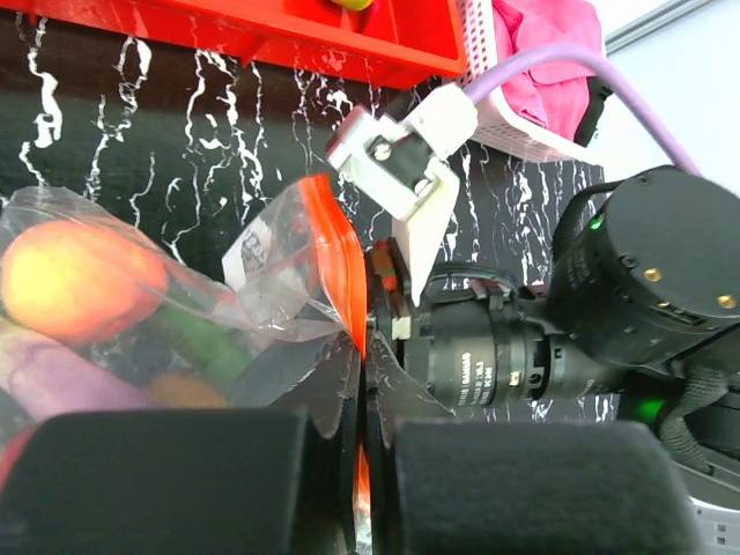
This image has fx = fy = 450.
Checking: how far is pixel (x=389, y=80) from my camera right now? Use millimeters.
Approximately 473 mm.

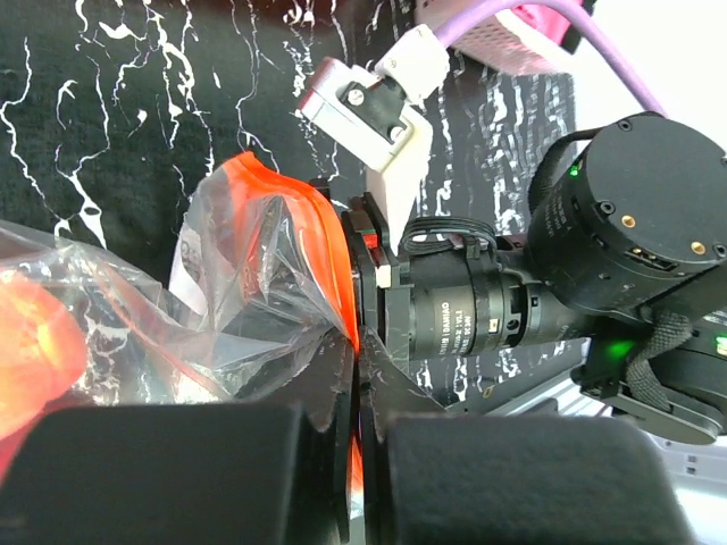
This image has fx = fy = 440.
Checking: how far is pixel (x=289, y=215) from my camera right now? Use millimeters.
Approximately 129 mm.

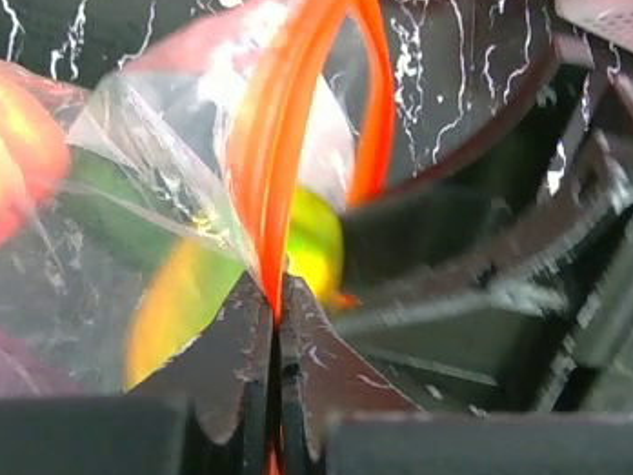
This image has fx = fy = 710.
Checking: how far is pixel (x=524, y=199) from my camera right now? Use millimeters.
Approximately 223 mm.

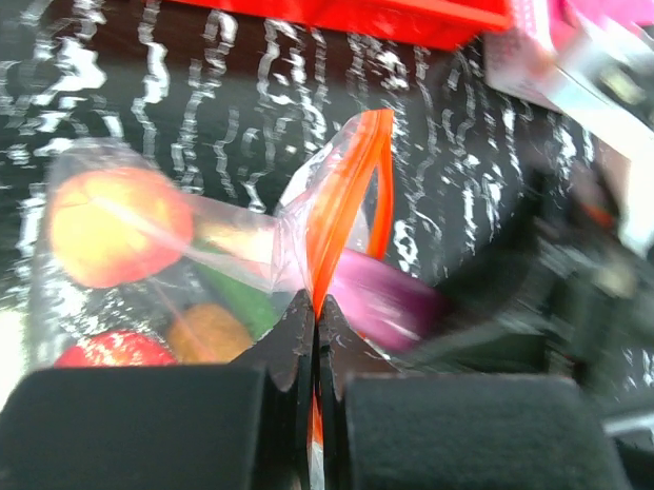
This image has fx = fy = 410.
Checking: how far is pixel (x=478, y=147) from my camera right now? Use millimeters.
Approximately 499 mm.

